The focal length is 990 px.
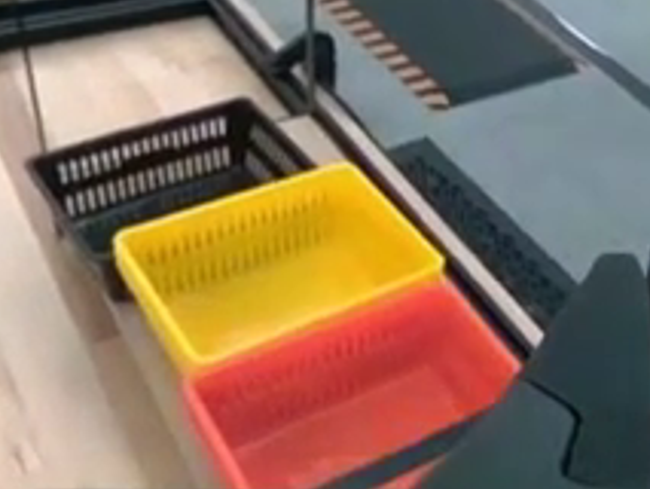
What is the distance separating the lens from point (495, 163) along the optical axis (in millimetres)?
2329

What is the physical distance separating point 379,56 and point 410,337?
217.5 cm

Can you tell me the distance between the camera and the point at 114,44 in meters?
0.97

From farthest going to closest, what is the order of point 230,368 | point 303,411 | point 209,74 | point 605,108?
point 605,108 → point 209,74 → point 303,411 → point 230,368

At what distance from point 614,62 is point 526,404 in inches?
109.87

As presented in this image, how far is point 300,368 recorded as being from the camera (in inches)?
22.13

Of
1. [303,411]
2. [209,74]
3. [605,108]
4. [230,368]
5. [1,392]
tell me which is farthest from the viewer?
[605,108]

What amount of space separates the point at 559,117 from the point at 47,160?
1.95 meters

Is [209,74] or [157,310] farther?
[209,74]

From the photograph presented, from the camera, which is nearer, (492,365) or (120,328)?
(492,365)

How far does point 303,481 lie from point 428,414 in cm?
7.9

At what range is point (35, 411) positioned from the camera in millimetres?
653

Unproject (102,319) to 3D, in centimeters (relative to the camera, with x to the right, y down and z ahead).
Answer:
(-14.1, 4.7, 70.8)

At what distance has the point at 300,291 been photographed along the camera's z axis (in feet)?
2.12

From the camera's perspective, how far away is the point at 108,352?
0.69 m

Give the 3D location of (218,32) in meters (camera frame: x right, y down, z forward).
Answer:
(-0.101, -0.209, 0.994)

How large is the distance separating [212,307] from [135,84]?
1.134 ft

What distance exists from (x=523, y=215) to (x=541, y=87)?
22.01 inches

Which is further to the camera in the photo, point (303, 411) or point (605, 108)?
point (605, 108)

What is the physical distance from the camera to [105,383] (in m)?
0.67

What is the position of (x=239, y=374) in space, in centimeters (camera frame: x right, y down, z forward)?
(-4.0, 6.5, 53.6)

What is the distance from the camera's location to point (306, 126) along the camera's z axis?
0.81 metres

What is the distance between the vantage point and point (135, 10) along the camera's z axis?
996 mm
